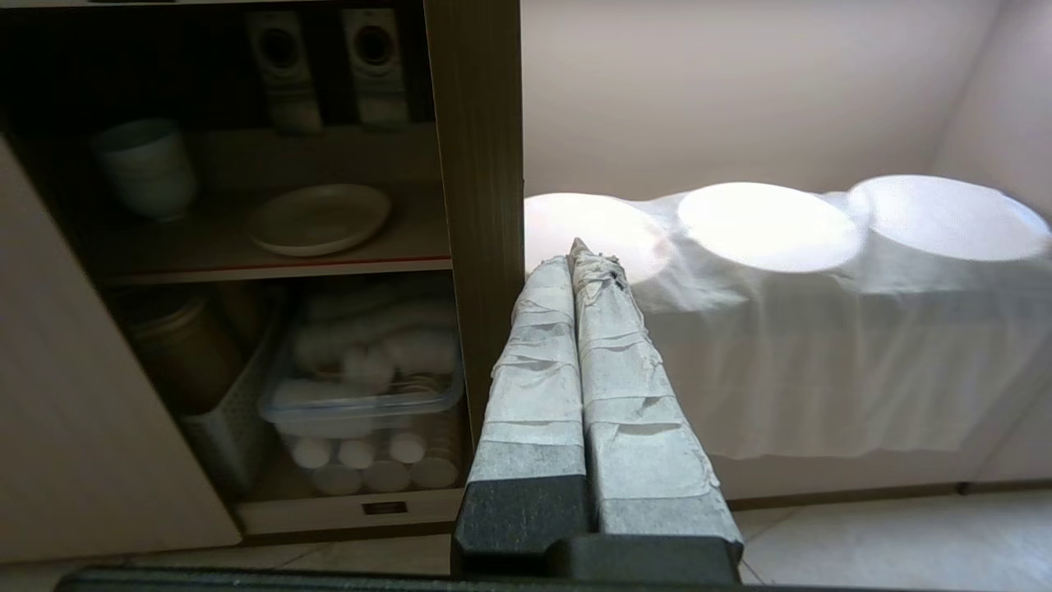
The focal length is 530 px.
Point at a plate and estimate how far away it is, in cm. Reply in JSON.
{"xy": [323, 219], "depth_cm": 78.9}
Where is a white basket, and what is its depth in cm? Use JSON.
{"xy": [228, 432], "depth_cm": 81.9}
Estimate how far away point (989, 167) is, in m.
0.830
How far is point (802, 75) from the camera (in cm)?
83.7
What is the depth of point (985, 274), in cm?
67.7
